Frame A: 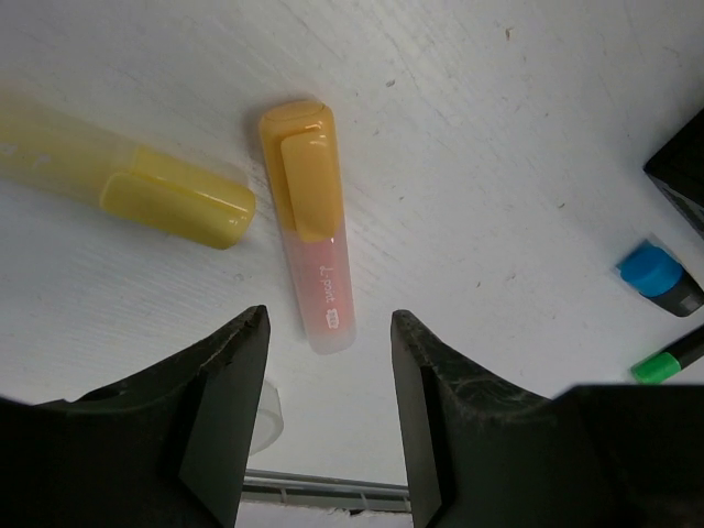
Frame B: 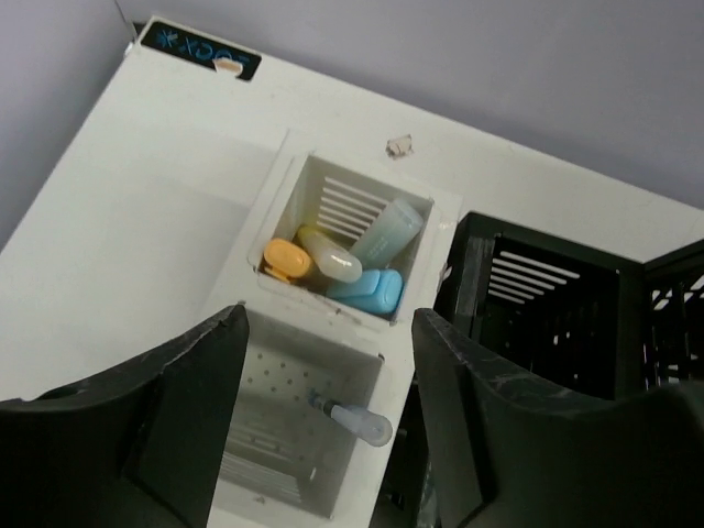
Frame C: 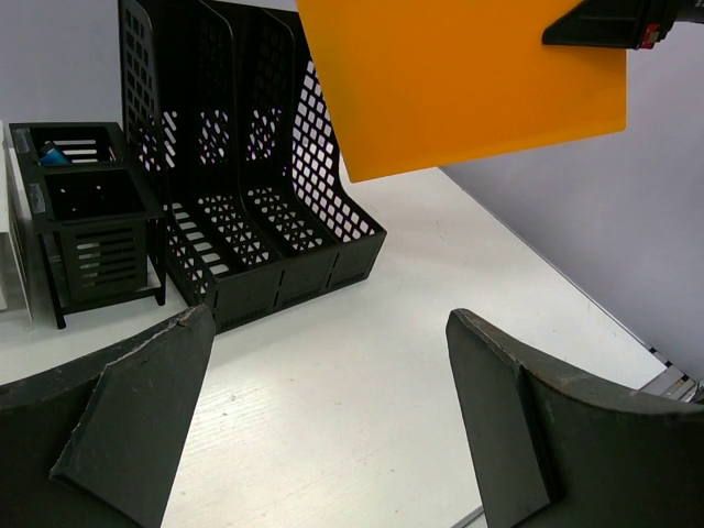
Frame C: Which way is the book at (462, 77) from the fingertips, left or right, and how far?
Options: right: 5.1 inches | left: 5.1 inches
right: 5.1 inches
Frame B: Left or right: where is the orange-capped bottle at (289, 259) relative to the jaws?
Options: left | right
left
